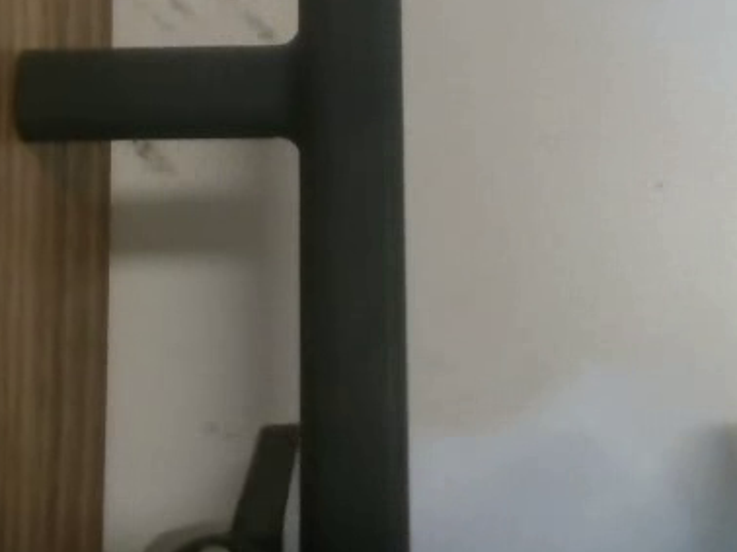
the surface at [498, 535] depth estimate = 23 centimeters
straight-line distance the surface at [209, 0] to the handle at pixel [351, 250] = 12 centimeters
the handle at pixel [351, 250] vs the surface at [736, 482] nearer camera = the handle at pixel [351, 250]
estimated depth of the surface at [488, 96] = 24 centimeters
